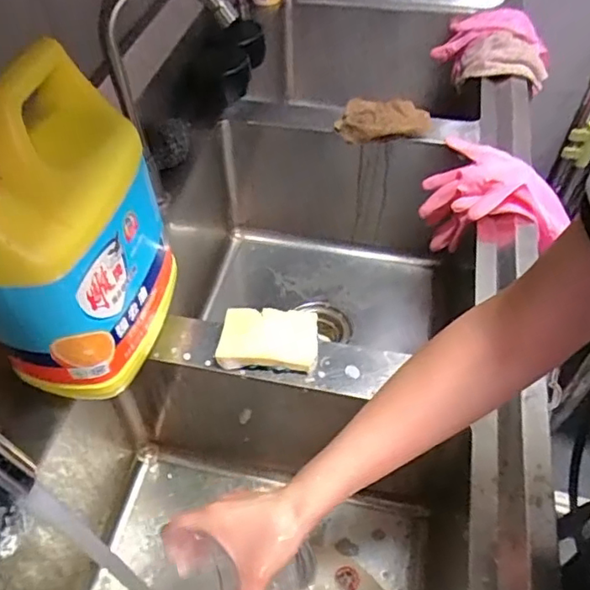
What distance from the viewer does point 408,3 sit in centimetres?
125.5

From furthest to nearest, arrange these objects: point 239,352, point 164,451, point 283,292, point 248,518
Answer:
1. point 283,292
2. point 164,451
3. point 239,352
4. point 248,518

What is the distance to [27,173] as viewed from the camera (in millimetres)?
433

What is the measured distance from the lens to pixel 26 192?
427 mm

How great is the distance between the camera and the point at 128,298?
0.53 m

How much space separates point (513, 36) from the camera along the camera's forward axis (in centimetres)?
106.0

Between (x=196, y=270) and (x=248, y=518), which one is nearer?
(x=248, y=518)

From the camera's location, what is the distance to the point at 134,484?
31.22 inches

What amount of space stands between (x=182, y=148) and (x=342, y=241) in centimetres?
39.5

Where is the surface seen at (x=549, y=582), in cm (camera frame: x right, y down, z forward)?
(21.1, 23.9, 46.4)

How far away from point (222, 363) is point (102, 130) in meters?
0.27

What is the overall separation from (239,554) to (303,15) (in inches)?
46.29

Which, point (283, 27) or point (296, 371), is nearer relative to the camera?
point (296, 371)

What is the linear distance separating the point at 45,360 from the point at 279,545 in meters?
0.27

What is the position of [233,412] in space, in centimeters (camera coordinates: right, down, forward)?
(-7.8, 14.8, 70.1)

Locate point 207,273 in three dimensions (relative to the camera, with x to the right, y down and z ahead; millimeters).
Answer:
(-173, -41, 1106)

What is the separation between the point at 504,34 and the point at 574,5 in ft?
0.89

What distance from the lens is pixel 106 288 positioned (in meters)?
0.49

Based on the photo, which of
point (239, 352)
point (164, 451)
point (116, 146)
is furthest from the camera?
point (164, 451)

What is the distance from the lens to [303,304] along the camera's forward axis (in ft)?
3.29

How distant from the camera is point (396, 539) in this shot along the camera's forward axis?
74.6cm

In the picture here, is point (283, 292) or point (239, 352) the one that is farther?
point (283, 292)

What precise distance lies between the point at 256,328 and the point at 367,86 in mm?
912
